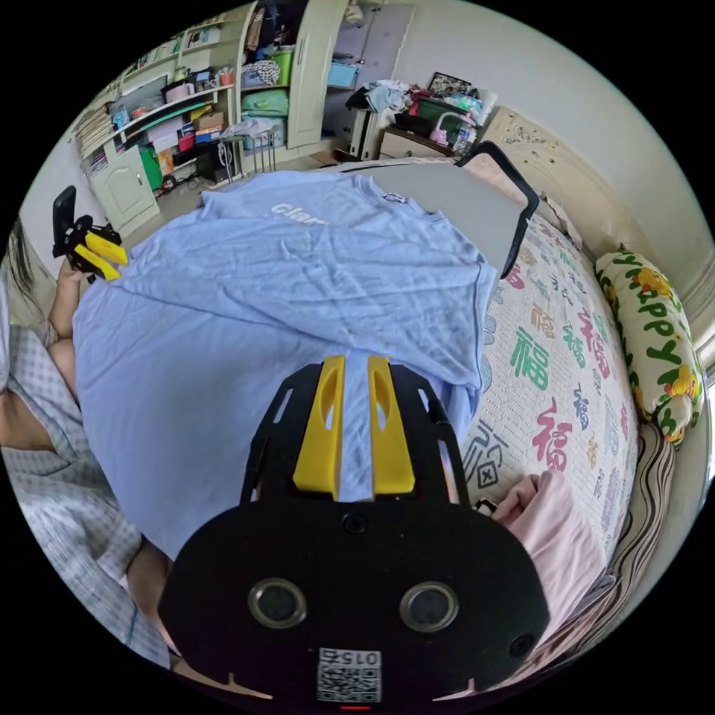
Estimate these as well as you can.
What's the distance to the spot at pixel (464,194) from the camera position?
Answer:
about 57.7 cm
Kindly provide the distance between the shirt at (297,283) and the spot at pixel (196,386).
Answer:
about 17.6 cm
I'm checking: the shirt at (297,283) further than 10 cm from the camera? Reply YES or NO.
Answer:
YES
